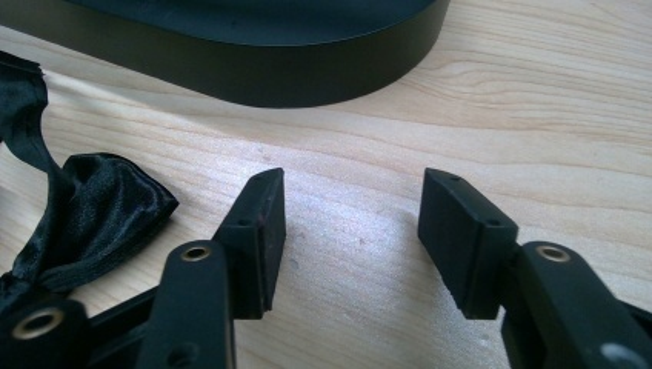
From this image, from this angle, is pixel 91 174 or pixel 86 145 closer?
pixel 91 174

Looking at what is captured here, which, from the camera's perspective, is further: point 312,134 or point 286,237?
point 312,134

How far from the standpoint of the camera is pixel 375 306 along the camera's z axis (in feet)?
0.325

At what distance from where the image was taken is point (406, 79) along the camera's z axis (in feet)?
0.477

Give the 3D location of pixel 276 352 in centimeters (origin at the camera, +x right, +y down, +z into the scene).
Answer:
(-1.4, 4.7, 9.3)

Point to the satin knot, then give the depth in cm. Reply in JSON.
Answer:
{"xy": [93, 208], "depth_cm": 10.0}

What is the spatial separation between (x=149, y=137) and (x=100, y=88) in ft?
0.127

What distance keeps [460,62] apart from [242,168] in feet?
0.354

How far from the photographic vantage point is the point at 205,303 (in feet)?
0.169

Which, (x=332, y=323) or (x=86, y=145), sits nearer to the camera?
(x=332, y=323)

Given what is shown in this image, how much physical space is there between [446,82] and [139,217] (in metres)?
0.130

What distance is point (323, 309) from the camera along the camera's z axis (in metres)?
0.099

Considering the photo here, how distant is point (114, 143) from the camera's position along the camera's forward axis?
12.8cm

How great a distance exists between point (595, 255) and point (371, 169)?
0.255 feet

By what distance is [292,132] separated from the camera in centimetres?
13.1

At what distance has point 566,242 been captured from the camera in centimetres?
10.9

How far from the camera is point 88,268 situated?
95 millimetres

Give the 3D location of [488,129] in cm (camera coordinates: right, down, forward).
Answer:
(6.4, -2.2, 13.2)
